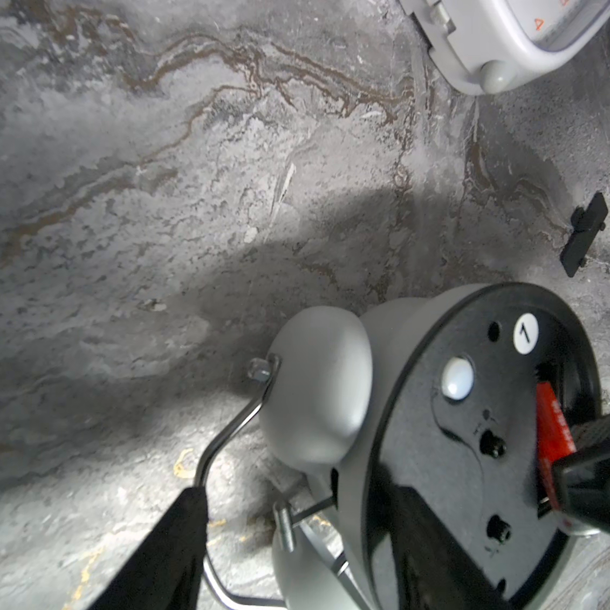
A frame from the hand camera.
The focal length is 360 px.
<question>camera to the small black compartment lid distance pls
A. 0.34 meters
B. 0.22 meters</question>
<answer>B</answer>
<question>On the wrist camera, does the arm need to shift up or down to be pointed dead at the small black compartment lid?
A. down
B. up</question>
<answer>B</answer>
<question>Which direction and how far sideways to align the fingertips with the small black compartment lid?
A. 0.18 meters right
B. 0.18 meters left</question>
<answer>A</answer>
